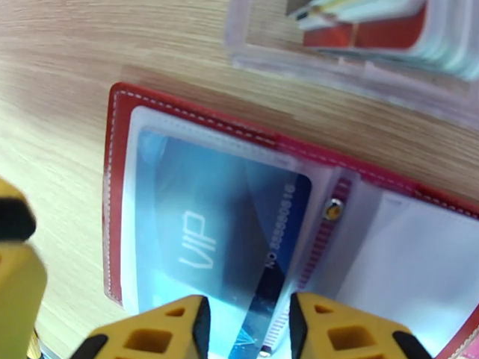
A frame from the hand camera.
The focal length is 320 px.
**Question:** Which side is the open red wallet at (115, 216) on compared to the blue card at (220, 230) in the image, right or left?
**Answer:** Left

**Question:** Does a forward translation of 5 centimeters carry the gripper's fingertips past the point level with the open red wallet at (115, 216)?
**Answer:** Yes

